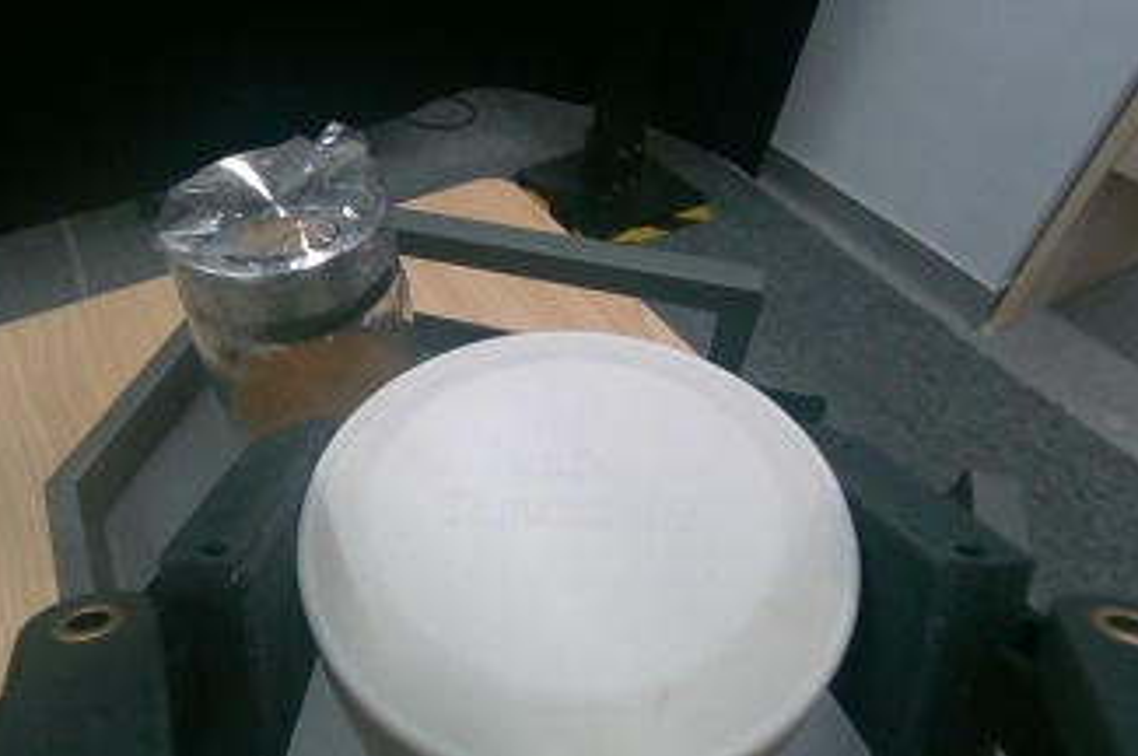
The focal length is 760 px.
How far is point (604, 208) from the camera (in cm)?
164.0
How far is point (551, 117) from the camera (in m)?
1.898
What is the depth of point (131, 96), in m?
0.862
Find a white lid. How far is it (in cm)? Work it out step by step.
Position in the image: (583, 547)
Endpoints: (299, 563), (856, 563)
Size in pixels = 856 - 299 = 557 px
True size ≈ 5.3 cm
Depth = focal length · true size / size in pixels = 760 · 5.3 / 557 = 7.2 cm
